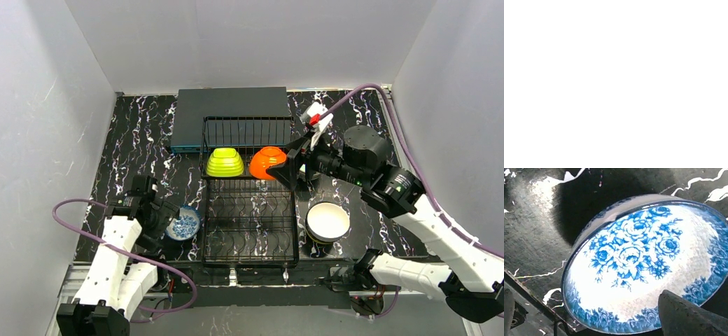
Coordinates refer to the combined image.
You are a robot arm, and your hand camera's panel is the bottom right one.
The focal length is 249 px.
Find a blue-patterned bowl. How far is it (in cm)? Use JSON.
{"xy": [649, 264], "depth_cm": 21.4}
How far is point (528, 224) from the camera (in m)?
0.19
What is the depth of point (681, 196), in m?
0.19
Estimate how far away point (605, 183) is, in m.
0.18
